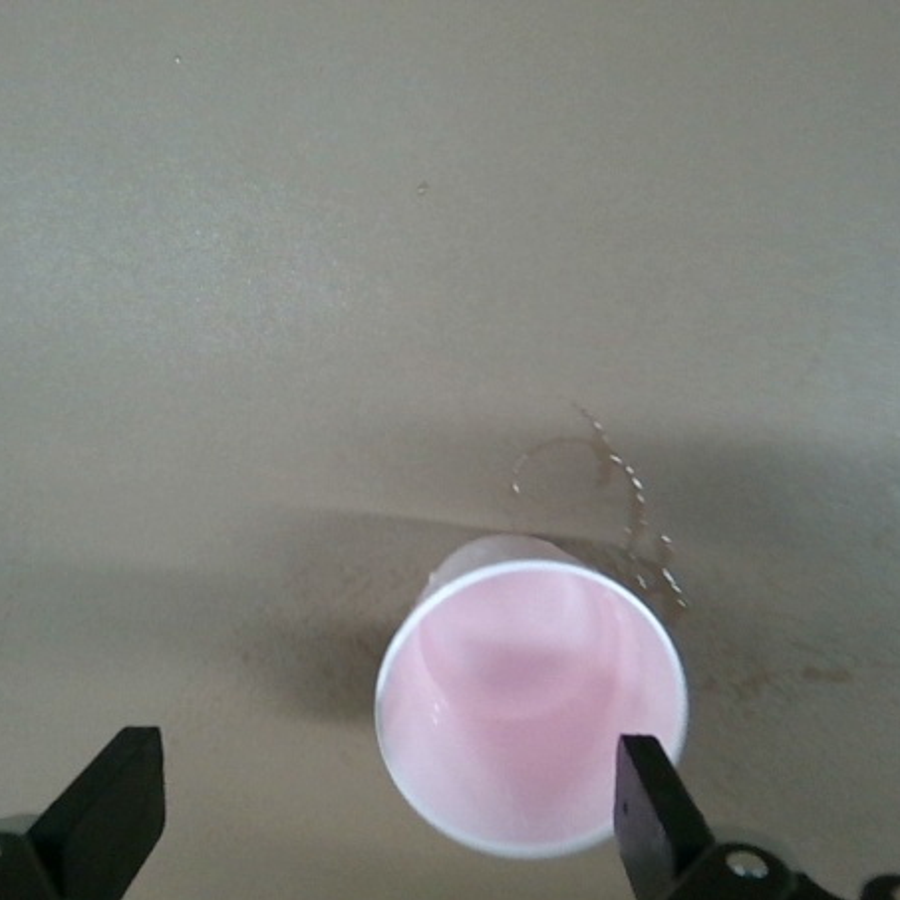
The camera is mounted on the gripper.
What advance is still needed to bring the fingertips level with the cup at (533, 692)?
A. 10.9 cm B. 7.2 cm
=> A. 10.9 cm
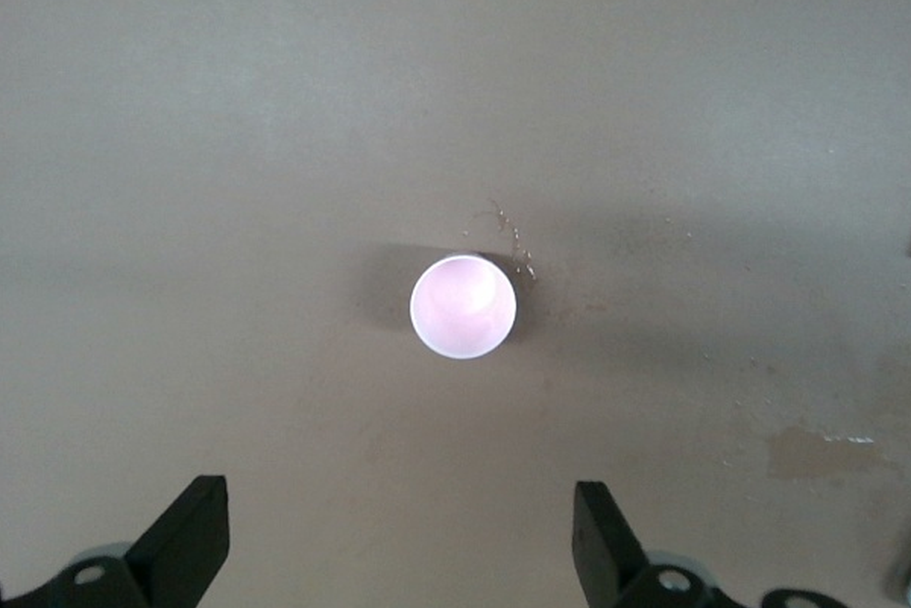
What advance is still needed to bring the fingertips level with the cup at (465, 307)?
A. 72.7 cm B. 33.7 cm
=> B. 33.7 cm
